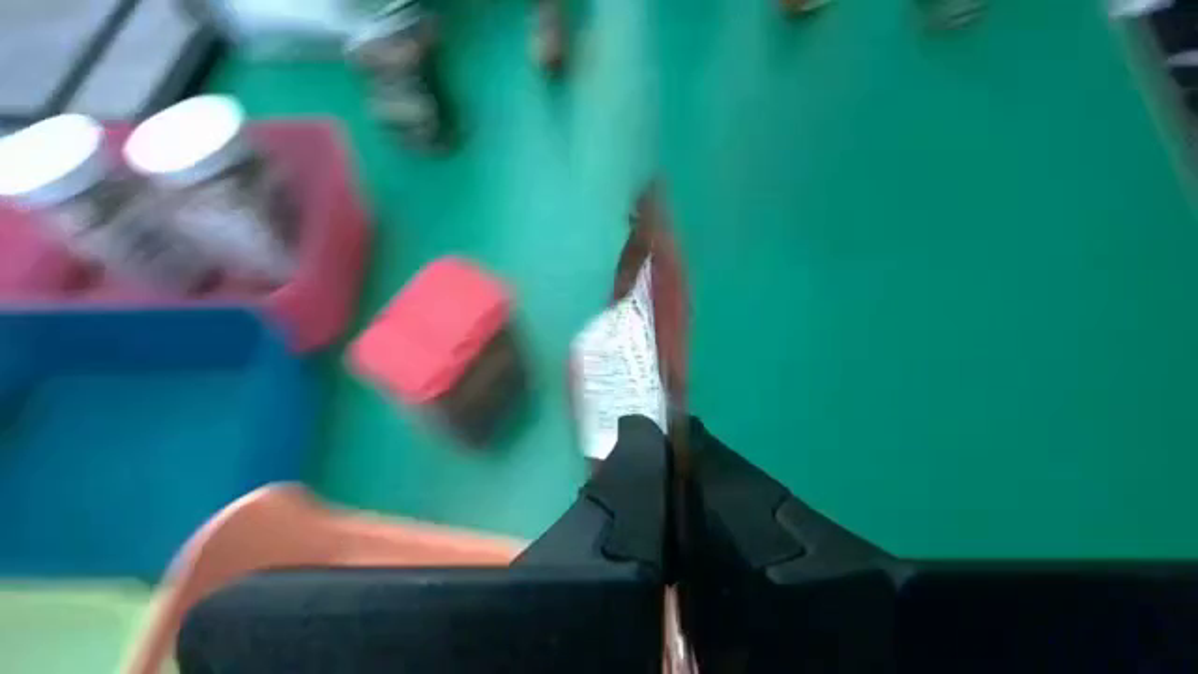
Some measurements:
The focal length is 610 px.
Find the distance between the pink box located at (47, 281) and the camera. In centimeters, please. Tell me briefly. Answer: I'd say 35.7cm.
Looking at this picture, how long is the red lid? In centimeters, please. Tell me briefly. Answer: I make the red lid about 6.9cm.
